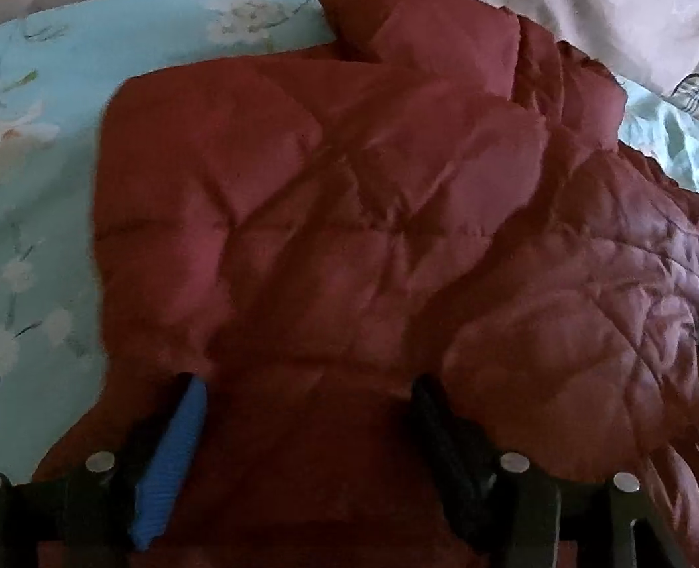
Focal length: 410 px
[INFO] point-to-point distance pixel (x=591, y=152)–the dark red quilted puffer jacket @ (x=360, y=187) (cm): 11.9
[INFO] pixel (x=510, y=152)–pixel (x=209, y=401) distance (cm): 13.8
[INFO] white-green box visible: No.
